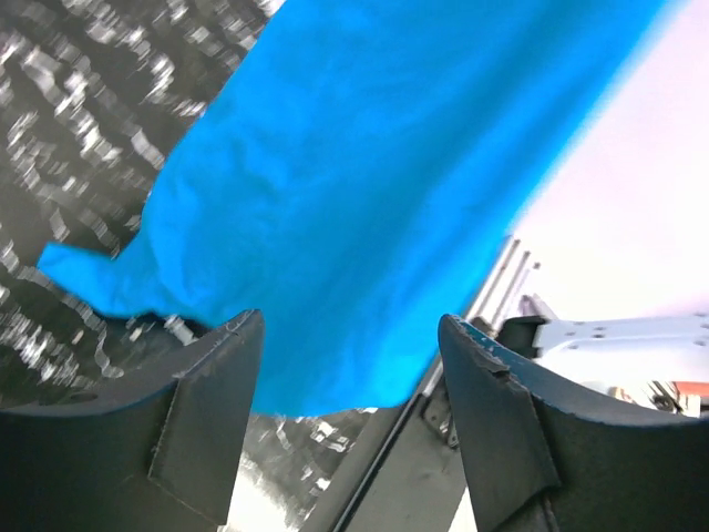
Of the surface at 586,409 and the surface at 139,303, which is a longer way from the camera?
The surface at 139,303.
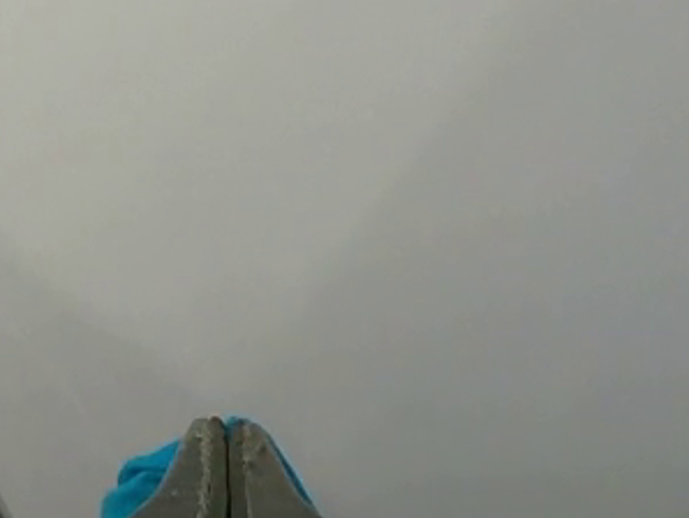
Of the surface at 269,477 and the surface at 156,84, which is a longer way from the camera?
The surface at 156,84.
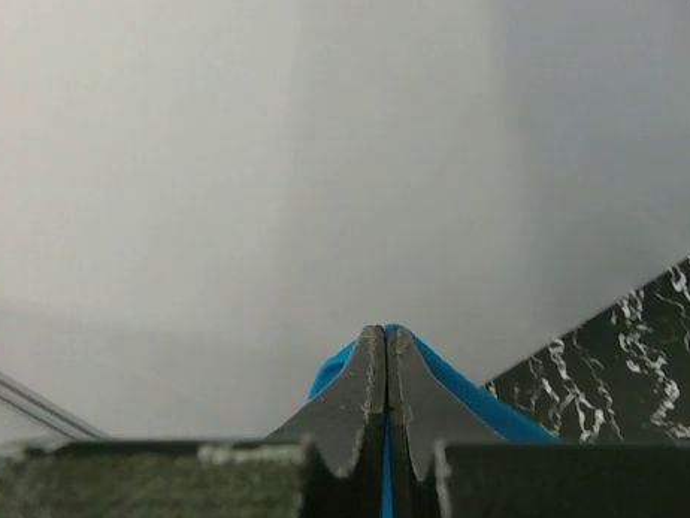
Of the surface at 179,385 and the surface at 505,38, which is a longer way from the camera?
The surface at 179,385.
